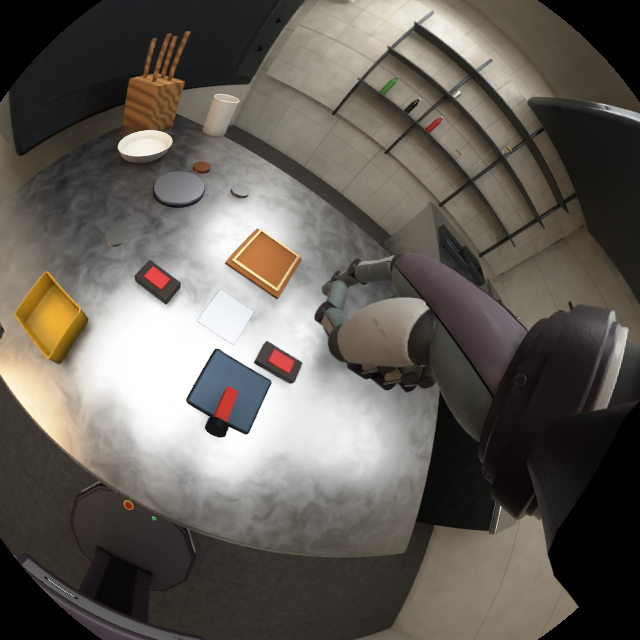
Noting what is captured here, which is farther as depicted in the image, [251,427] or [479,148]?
[479,148]

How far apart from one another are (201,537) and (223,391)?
1187 mm

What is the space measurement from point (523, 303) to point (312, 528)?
3.17 meters

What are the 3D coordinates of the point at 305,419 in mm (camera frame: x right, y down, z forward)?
(-30, 208, 457)

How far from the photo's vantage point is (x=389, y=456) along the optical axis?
0.53 m

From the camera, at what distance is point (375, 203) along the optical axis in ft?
8.67

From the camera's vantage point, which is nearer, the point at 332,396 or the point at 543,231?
the point at 332,396

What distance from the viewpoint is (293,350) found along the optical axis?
50.5 cm

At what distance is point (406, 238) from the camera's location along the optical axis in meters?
1.88

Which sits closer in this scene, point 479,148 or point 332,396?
point 332,396

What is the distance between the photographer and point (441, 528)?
143.1 cm

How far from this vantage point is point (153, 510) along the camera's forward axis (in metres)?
0.23

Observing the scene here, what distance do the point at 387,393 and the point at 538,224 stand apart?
3.11 metres

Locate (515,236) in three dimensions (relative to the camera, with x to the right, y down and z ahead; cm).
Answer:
(247.5, -105.7, 208.5)

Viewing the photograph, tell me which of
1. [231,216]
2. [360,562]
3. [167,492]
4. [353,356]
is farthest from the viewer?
[360,562]

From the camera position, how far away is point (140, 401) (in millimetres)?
300

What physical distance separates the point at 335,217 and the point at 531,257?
3.25m

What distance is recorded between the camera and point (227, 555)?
2.440 ft

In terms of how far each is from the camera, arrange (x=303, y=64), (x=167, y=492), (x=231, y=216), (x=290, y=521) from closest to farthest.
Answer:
(x=167, y=492)
(x=290, y=521)
(x=231, y=216)
(x=303, y=64)

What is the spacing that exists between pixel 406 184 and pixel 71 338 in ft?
9.87

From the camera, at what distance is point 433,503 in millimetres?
1225

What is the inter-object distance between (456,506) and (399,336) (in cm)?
188.1

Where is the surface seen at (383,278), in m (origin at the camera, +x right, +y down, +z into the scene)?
(0.040, -0.026, 0.142)
